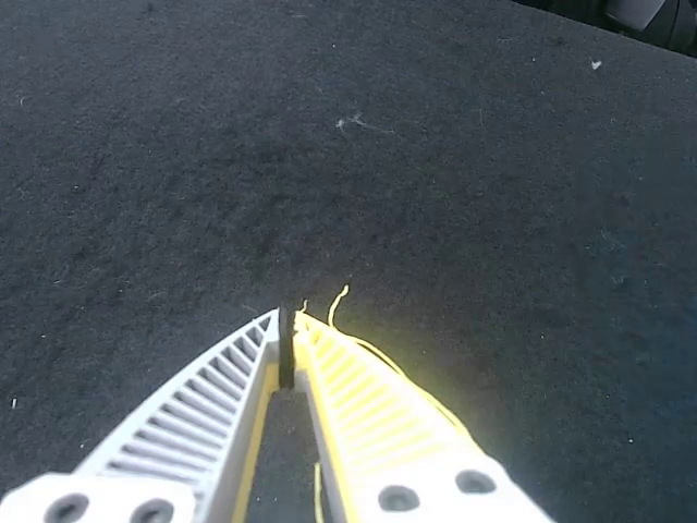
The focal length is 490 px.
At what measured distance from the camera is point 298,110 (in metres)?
0.31

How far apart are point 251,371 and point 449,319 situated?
0.14 metres

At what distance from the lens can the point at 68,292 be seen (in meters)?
0.22

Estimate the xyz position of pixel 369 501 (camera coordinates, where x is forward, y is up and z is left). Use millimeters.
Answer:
(76, -37, -5)

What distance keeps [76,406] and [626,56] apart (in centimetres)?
42.0

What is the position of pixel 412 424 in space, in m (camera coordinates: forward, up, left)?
(0.094, -0.032, -0.014)

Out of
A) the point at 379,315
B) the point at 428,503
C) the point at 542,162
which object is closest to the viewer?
the point at 428,503

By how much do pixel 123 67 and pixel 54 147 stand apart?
8.1cm

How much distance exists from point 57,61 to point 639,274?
372 mm

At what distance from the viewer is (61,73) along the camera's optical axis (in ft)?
1.05

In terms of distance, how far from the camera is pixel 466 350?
0.716ft

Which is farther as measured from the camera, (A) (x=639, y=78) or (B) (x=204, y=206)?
(A) (x=639, y=78)

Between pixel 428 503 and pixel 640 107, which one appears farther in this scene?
pixel 640 107

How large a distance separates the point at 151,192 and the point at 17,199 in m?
0.07

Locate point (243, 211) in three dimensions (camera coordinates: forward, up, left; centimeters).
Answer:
(25.9, 2.3, 4.9)

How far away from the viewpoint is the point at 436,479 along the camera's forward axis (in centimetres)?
7.8

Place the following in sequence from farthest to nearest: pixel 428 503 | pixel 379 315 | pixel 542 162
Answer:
1. pixel 542 162
2. pixel 379 315
3. pixel 428 503

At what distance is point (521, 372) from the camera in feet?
0.70

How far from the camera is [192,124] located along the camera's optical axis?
0.30 meters

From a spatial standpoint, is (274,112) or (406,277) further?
(274,112)

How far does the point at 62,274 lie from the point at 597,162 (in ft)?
0.98

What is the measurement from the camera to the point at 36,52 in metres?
0.33

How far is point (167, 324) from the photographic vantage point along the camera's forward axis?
0.711 ft
